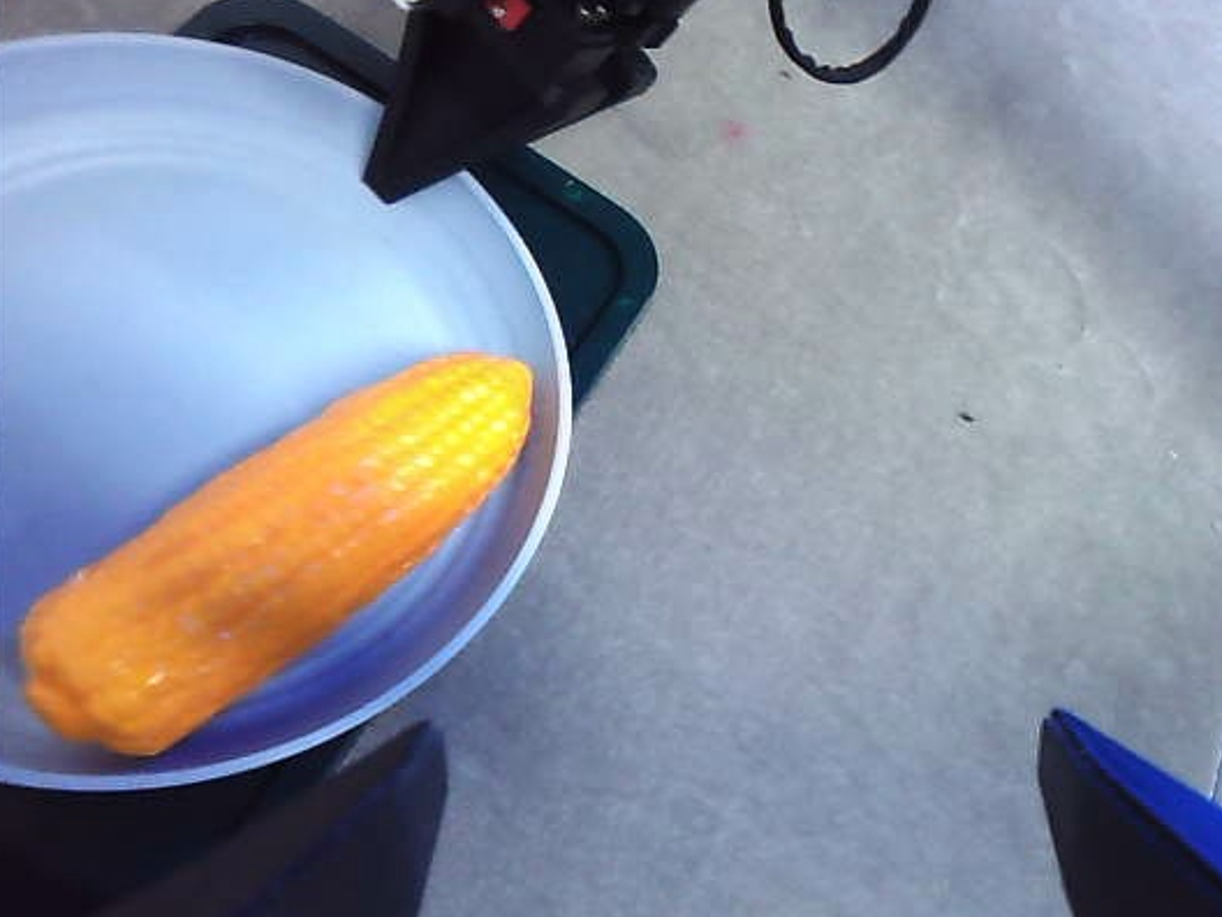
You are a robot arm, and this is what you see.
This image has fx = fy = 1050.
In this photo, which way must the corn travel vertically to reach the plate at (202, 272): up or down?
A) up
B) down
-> A
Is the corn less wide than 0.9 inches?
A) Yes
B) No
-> B
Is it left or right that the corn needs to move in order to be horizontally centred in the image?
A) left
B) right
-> B
